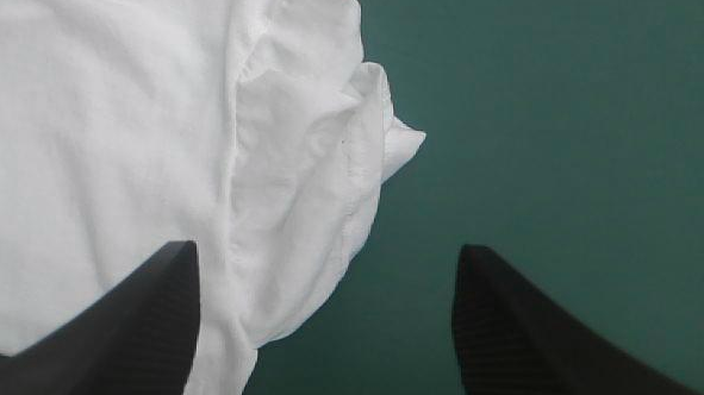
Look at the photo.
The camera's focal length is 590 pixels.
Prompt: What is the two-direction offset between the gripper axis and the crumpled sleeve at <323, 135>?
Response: left by 0.1 cm and down by 4.1 cm

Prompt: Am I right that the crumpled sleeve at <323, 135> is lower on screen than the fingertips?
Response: no

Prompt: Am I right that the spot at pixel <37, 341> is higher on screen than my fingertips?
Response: no

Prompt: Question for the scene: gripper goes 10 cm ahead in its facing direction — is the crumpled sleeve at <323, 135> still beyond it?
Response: yes

